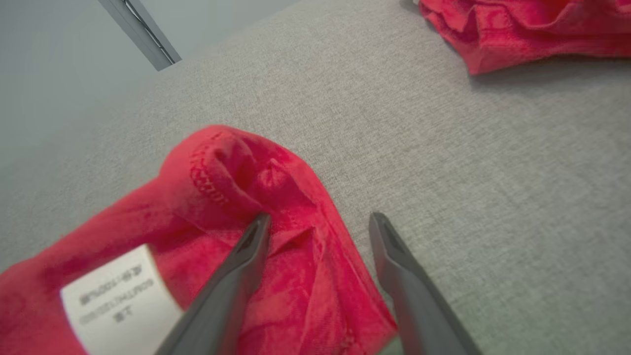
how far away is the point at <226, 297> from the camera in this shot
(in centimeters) 7 cm
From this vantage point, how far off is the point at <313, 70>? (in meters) 0.17 m
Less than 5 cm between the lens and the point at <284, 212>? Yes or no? No
